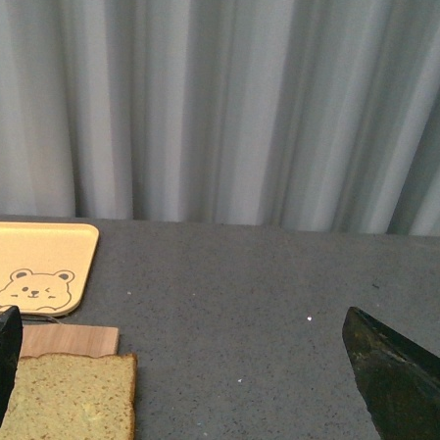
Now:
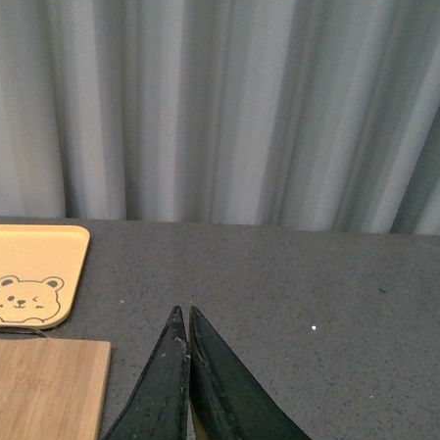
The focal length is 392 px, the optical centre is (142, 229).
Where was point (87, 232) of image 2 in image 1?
[96, 230]
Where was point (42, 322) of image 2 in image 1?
[54, 311]
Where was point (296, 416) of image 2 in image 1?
[290, 396]
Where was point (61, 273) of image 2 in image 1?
[71, 267]
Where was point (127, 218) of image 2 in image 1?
[134, 217]
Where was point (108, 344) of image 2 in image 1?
[116, 330]
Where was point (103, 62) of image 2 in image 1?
[113, 70]
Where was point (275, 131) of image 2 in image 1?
[275, 136]
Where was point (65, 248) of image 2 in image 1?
[75, 244]
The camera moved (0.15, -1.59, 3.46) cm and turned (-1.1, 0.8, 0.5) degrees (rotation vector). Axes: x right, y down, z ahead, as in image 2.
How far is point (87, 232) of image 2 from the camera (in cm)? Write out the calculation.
In image 1: (96, 230)
Lens distortion: small
With the camera's turn undone = (96, 230) rotated by (1.1, -0.8, -0.5) degrees = (90, 223)
Disparity in y = 223 - 232 = -9 px, too small to triangulate
Estimated depth ≈ 63.4 cm
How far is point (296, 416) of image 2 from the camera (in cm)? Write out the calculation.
In image 1: (290, 396)
Lens distortion: small
With the camera's turn undone = (290, 396) rotated by (1.1, -0.8, -0.5) degrees = (284, 385)
Disparity in y = 385 - 416 = -31 px
Pixels from centre = 385 - 229 = 156 px
Depth = (focal length * move down - pixels from centre * move ahead) / disparity = (392 * (-1.59) - 156 * 3.46) / (-31) = (-623.28 - 539.76) / (-31) = -1163.04 / (-31) = 37.5 cm
